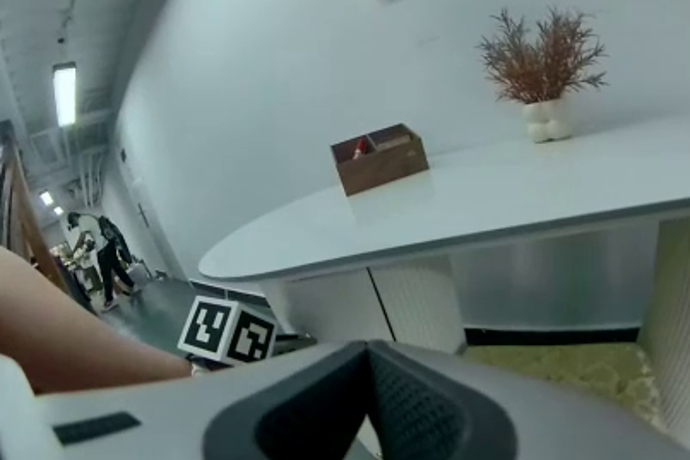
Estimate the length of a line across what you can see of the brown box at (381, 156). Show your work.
True span ~ 18.9 cm
Edges: (338, 171), (421, 143)
Apparent span = sqrt((421 - 338)**2 + (171 - 143)**2) = 88 px
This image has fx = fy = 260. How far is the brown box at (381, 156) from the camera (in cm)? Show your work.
Depth = focal length * true span / apparent span = 260 * 18.9 / 88 = 55.8 cm
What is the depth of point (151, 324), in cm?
192.8
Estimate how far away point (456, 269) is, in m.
0.849
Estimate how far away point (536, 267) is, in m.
0.703
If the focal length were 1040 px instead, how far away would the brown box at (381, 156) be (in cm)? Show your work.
Depth = focal length * true span / apparent span = 1040 * 18.9 / 88 = 223.4 cm
